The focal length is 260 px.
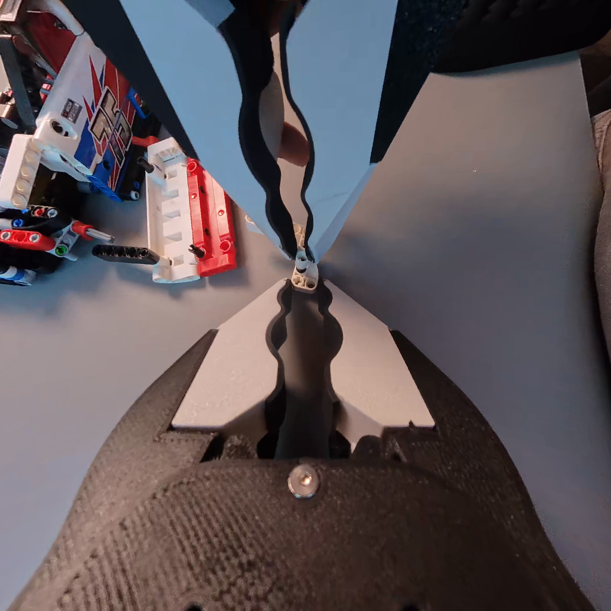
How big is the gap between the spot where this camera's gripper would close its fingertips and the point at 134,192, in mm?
128

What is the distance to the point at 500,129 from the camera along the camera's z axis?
185 millimetres

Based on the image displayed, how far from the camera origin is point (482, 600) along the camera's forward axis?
0.123 ft

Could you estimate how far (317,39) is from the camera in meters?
0.061

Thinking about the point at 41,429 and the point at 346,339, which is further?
the point at 41,429

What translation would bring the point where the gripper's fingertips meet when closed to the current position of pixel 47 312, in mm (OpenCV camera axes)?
(-154, 18, 0)

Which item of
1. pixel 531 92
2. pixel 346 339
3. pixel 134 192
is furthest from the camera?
pixel 531 92

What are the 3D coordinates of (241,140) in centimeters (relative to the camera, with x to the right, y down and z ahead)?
(-2.1, -5.4, 8.3)

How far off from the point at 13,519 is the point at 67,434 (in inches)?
1.64

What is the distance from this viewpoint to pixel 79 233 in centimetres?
14.8

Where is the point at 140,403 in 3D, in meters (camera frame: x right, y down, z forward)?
(-0.044, 0.026, 0.069)

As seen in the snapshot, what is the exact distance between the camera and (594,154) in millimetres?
178

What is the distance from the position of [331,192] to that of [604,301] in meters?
0.162

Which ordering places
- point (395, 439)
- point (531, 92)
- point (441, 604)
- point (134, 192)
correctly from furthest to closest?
1. point (531, 92)
2. point (134, 192)
3. point (395, 439)
4. point (441, 604)

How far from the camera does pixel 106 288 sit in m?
0.157

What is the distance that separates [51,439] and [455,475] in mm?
187

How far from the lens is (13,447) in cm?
13.3

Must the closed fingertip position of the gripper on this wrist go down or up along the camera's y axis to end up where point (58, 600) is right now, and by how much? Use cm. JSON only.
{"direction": "down", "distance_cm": 5.8}

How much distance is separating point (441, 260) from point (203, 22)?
0.152 metres

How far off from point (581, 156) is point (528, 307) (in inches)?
4.87

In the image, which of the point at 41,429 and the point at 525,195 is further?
the point at 525,195

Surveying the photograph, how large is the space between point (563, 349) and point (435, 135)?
16.1 centimetres

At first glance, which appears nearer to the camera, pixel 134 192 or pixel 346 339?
pixel 346 339

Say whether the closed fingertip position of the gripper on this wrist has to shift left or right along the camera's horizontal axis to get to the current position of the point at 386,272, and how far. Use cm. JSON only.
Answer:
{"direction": "right", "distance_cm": 5.0}

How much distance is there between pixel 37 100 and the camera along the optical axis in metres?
0.131

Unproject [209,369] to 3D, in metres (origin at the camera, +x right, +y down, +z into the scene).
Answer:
(-0.029, 0.020, 0.079)

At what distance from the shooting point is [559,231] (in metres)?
0.163
